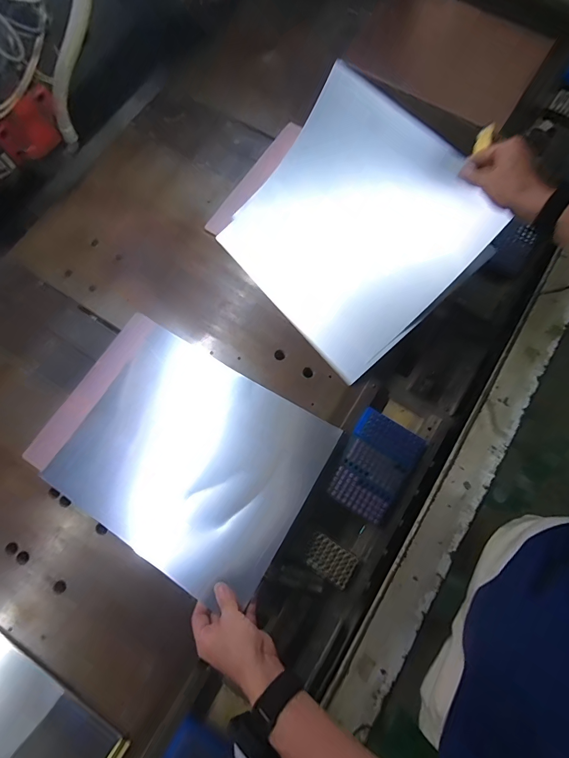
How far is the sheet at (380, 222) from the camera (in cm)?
66.0
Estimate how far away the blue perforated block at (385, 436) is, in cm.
62.7
